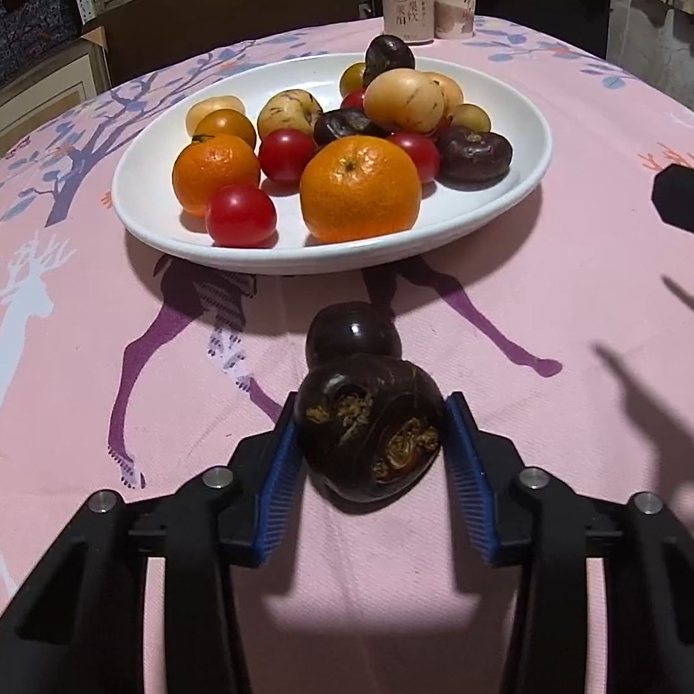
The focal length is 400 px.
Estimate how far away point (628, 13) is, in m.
1.036
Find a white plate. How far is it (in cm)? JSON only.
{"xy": [146, 206], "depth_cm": 17.9}
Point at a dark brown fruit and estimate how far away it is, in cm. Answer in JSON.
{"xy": [367, 415], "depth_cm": 9.7}
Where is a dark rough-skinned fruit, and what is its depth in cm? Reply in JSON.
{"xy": [385, 54], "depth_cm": 20.7}
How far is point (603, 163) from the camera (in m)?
0.230
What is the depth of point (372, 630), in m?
0.086
